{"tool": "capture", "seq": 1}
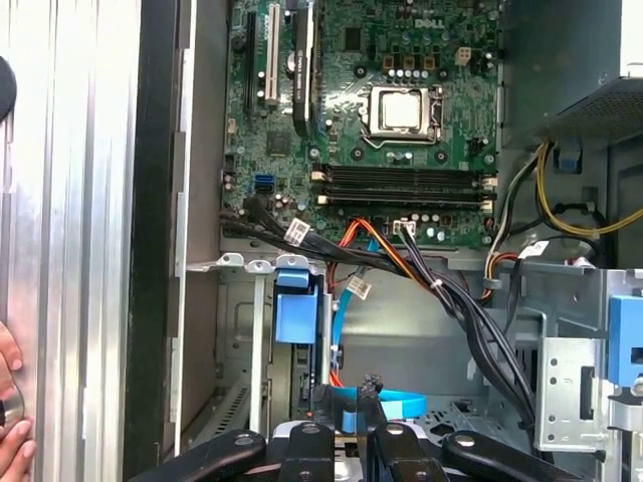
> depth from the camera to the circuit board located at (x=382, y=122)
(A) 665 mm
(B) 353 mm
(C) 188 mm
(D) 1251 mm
(B)
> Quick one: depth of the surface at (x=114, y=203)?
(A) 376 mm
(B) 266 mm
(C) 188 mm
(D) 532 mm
(A)
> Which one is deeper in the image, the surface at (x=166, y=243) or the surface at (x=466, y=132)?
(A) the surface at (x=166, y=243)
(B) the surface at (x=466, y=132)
(B)
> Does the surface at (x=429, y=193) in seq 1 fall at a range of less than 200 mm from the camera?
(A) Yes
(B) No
(B)
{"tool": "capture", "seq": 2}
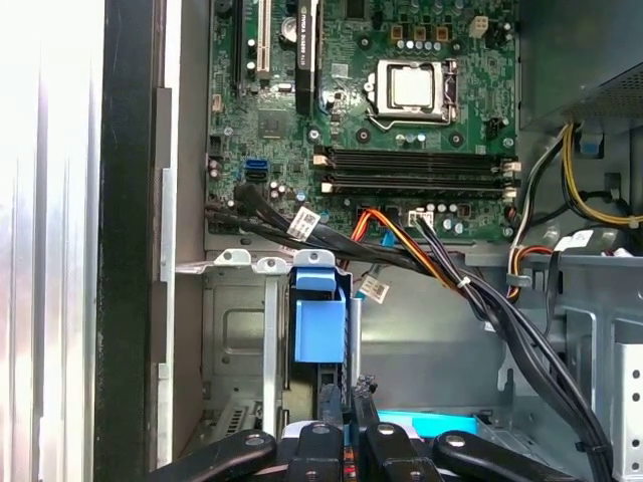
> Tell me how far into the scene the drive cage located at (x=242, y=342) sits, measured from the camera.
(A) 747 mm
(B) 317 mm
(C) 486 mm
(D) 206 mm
(B)
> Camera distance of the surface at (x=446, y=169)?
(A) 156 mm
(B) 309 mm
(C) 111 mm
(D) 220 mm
(B)
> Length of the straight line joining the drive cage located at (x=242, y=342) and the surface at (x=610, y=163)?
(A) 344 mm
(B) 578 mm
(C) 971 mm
(A)
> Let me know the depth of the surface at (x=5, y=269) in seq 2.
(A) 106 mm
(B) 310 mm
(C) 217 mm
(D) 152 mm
(B)
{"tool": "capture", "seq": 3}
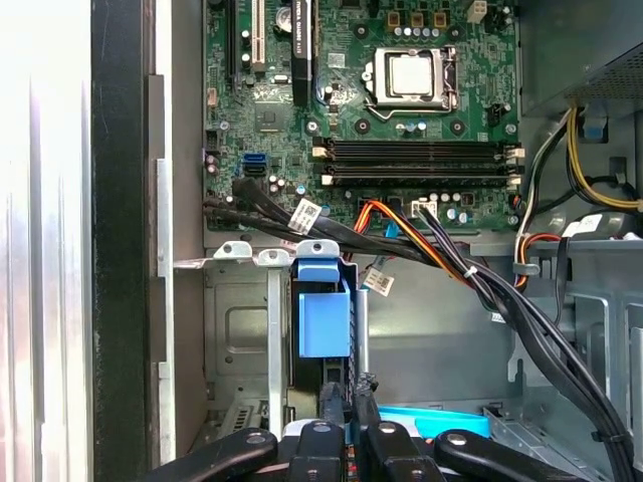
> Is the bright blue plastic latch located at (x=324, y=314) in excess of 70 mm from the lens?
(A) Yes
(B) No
(A)
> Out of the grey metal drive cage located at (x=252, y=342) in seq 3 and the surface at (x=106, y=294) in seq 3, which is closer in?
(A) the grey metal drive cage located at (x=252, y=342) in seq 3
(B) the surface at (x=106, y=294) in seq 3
(B)
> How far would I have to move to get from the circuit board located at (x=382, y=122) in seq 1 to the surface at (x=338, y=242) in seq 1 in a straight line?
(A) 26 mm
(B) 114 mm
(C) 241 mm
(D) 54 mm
(B)
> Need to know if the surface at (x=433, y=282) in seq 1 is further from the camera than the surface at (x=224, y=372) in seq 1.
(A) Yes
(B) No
(B)
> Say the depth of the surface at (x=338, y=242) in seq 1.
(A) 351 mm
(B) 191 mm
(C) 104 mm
(A)
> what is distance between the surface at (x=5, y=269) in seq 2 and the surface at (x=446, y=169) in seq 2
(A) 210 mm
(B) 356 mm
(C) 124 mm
(B)
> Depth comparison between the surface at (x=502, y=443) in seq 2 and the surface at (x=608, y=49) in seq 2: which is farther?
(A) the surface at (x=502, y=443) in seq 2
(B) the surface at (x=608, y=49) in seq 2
(A)
